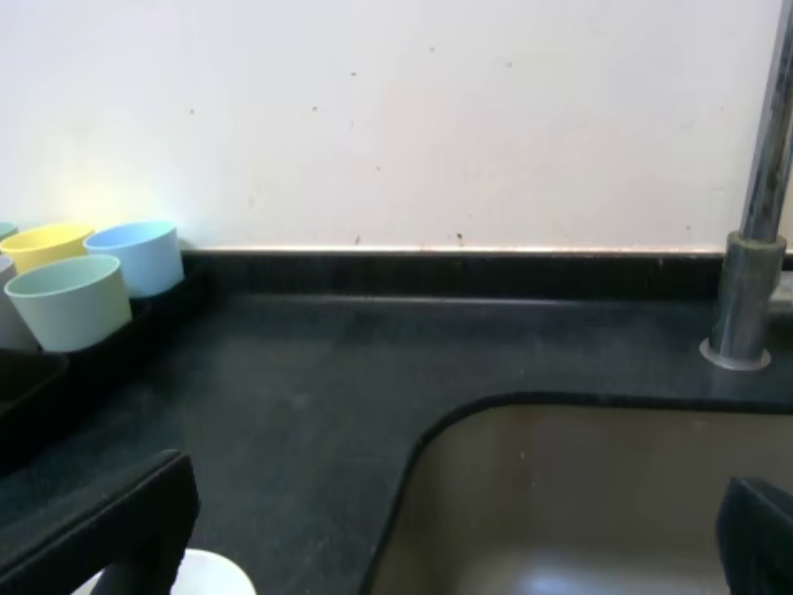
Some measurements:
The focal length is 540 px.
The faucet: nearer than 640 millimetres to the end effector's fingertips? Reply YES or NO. YES
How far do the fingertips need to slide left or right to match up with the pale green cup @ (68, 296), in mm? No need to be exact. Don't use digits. Left: two hundred eighty-two millimetres
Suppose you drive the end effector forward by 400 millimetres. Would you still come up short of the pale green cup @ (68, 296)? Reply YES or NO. NO
